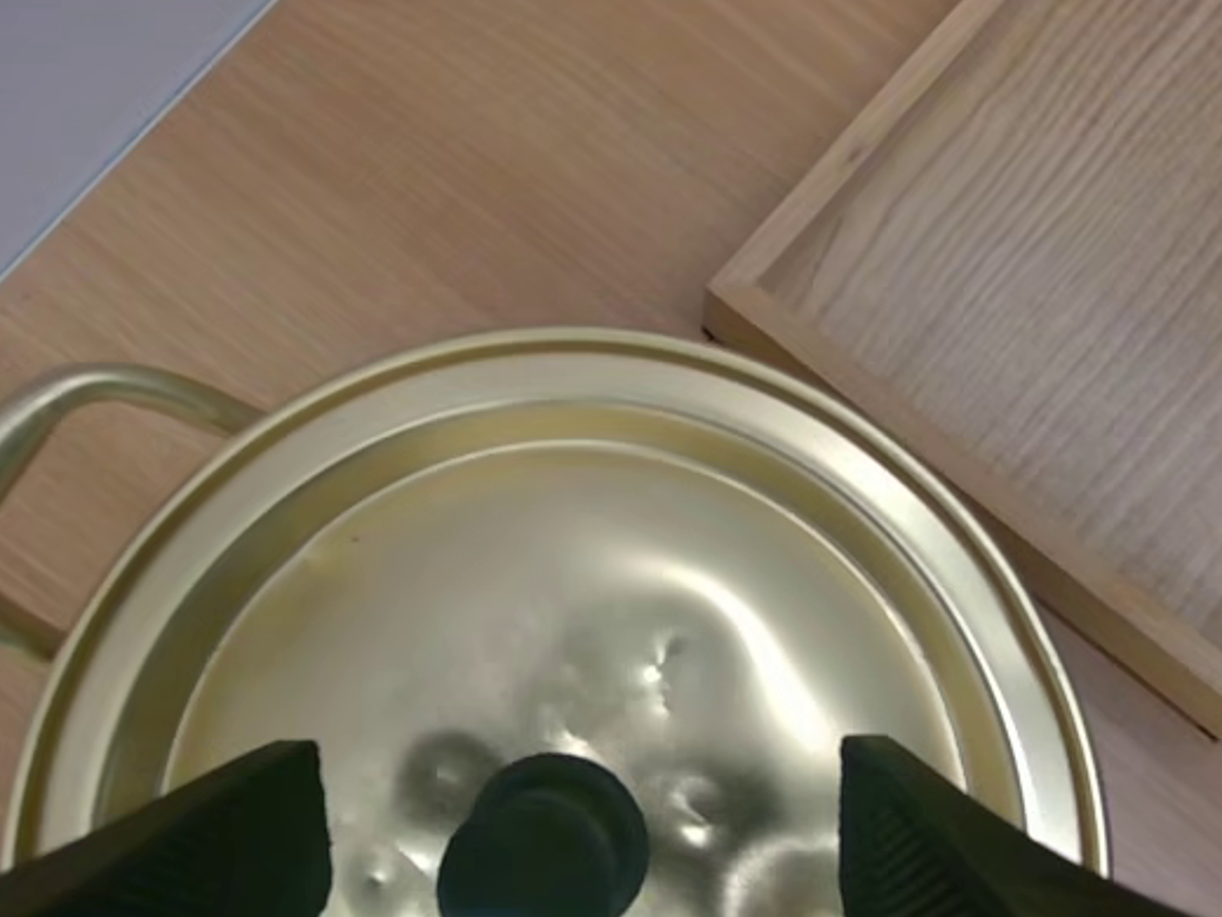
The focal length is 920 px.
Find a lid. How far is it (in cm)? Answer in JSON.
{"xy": [628, 551], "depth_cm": 15.0}
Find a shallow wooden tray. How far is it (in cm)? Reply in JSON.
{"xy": [1098, 257], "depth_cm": 22.1}
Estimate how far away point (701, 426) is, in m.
0.151
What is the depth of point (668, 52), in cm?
23.8
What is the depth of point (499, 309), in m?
0.229
